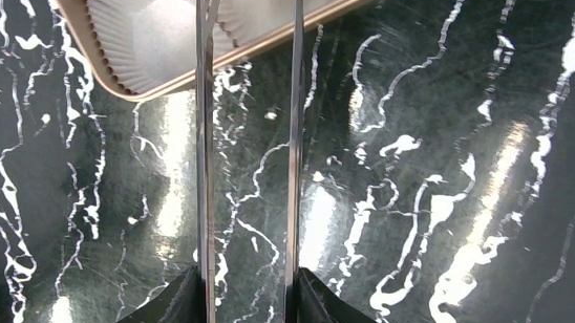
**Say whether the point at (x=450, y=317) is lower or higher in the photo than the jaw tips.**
Lower.

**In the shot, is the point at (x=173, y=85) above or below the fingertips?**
Above.

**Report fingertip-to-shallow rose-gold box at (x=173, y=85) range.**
10.9 cm.

